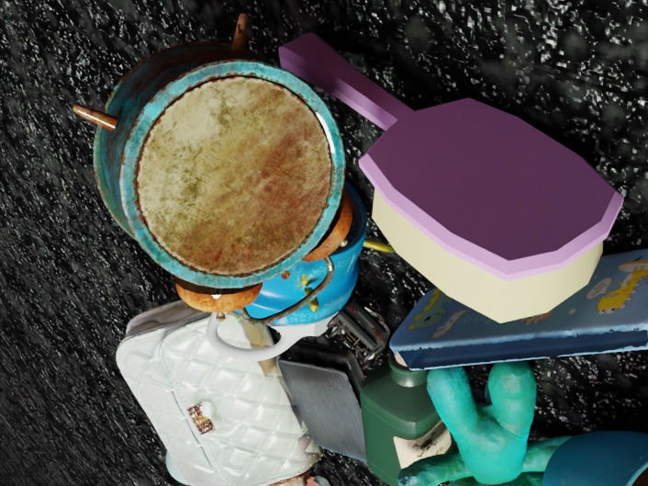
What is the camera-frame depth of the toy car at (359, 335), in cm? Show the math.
Edge pixels: (337, 312), (382, 353)
Actual size parallel to the image plane ≈ 4.4 cm
Apparent size = √((382 - 337)² + (353 - 312)²) = 61 px
Focal length ≈ 840 px
Depth = focal length · actual size / apparent size = 840 · 4.4 / 61 = 60.6 cm
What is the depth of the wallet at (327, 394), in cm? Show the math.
Edge pixels: (316, 342), (360, 461)
Actual size parallel to the image plane ≈ 11.0 cm
Apparent size = √((360 - 316)² + (461 - 342)²) = 127 px
Depth = focal length · actual size / apparent size = 840 · 11.0 / 127 = 72.8 cm
